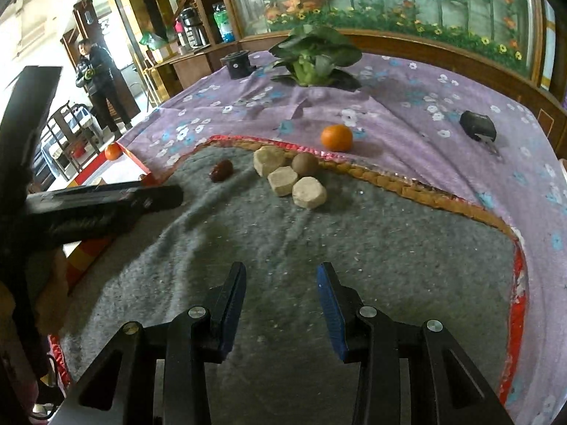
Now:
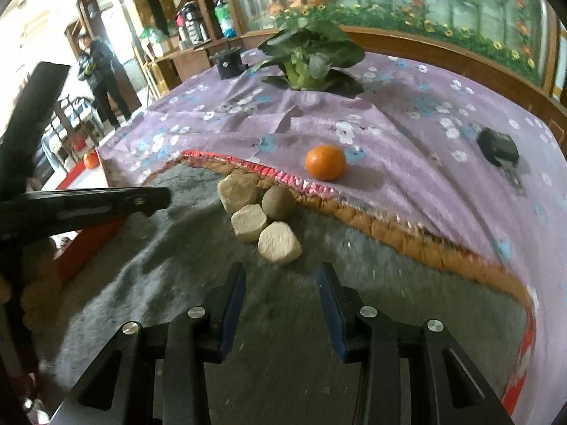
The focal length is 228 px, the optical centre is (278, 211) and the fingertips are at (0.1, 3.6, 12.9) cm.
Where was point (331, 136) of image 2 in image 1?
[338, 121]
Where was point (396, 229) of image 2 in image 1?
[396, 181]
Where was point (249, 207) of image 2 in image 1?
[282, 168]
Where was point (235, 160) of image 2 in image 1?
[262, 139]
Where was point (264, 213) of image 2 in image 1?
[295, 171]
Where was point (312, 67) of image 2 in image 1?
[318, 66]
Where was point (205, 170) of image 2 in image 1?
[236, 148]
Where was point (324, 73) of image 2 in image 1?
[328, 71]
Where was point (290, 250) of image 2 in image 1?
[319, 194]
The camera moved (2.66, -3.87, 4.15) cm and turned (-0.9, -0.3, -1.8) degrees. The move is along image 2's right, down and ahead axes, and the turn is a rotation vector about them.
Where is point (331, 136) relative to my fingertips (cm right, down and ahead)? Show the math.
Match in image 1: (338, 121)
Lens distortion: too large to triangulate
Depth by eye ≈ 21.8 cm
Right of the camera ≈ 5.4 cm
Down from the camera ≈ -7.6 cm
Offset = (right, down, depth) − fingertips = (5.4, -7.6, 21.8) − (0.1, 3.6, 12.9) = (5.3, -11.2, 8.9) cm
If I closed now, would that point be between the fingertips? no
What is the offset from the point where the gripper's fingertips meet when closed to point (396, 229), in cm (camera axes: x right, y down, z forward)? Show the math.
Match in image 1: (396, 181)
Lens distortion: too large to triangulate
Depth by eye ≈ 13.9 cm
Right of the camera ≈ 8.0 cm
Down from the camera ≈ 1.2 cm
Offset = (right, down, depth) − fingertips = (8.0, 1.2, 13.9) − (0.1, 3.6, 12.9) = (7.9, -2.4, 1.0) cm
If I closed now, would that point be between the fingertips? no
